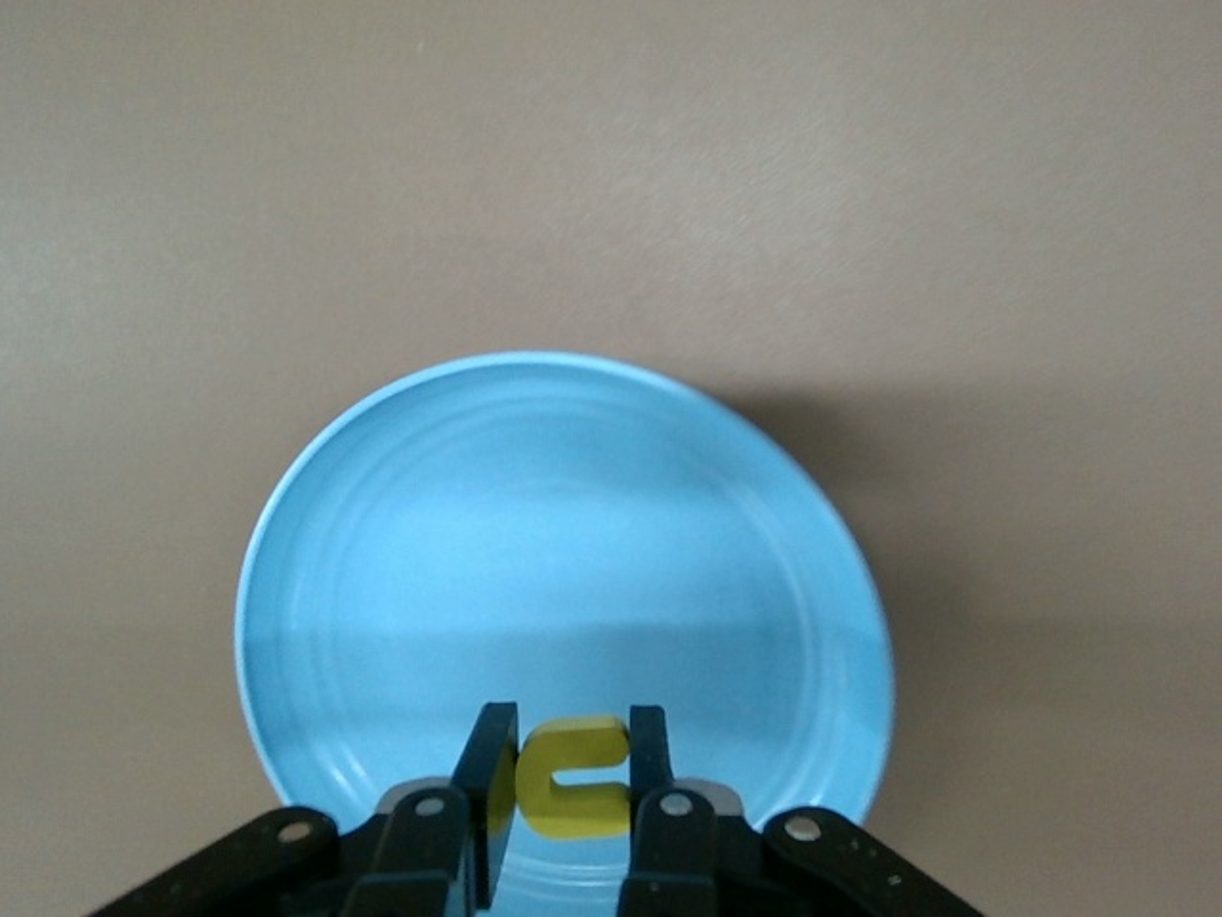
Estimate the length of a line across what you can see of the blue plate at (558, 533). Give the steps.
Physical size ≈ 18.4 cm
Edge pixels: (240, 593), (872, 585)
Size in the image = √((872 − 240)² + (593 − 585)²) = 632 px
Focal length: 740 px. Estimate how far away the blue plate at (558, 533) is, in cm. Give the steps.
Depth = focal length × physical size ÷ size in the image = 740 × 18.4 ÷ 632 = 21.5 cm
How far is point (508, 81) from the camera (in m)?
0.21
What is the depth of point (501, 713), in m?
0.15
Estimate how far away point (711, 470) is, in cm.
20.8
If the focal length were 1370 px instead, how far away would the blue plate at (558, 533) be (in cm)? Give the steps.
Depth = focal length × physical size ÷ size in the image = 1370 × 18.4 ÷ 632 = 39.9 cm
